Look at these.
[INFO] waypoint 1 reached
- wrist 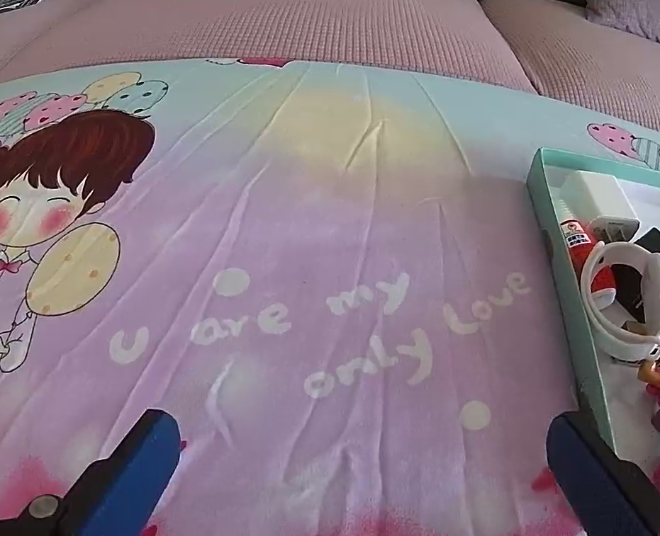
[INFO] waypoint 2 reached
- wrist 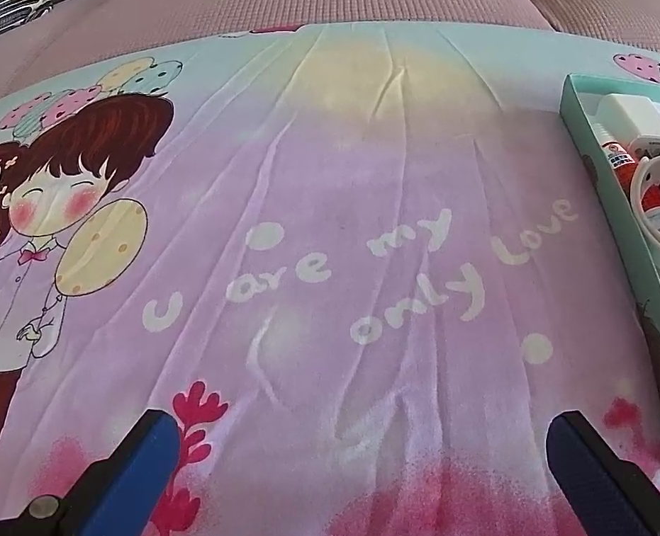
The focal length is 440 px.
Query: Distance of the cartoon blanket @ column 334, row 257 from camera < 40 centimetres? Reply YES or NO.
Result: YES
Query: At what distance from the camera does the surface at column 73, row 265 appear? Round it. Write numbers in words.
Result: twenty-two centimetres
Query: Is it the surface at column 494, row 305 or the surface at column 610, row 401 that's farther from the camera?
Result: the surface at column 494, row 305
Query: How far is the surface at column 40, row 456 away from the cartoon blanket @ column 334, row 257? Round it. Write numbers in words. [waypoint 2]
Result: seventeen centimetres
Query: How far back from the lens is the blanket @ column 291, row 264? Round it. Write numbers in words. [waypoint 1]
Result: twenty-three centimetres
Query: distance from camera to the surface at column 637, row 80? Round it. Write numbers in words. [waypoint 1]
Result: forty-four centimetres
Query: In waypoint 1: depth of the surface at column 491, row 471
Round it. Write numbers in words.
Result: sixteen centimetres
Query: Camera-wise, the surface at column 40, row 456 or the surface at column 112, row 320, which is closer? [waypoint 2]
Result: the surface at column 40, row 456
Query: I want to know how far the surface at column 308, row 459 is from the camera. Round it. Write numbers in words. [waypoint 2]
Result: fifteen centimetres
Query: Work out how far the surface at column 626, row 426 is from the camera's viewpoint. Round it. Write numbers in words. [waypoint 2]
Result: thirteen centimetres
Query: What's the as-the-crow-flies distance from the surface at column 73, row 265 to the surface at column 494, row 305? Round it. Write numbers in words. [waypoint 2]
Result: twenty-two centimetres
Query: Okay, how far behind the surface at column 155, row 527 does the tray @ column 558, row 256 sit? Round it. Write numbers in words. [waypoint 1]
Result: seven centimetres
